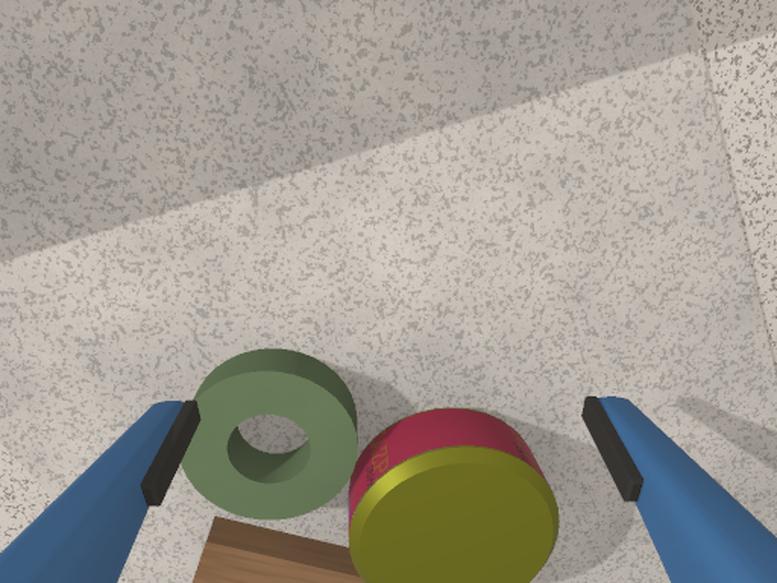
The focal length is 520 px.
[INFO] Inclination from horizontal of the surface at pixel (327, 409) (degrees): 0
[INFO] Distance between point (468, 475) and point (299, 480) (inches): 2.6
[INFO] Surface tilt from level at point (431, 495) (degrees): 0
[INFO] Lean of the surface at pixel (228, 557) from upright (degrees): 90
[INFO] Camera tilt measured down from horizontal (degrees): 70
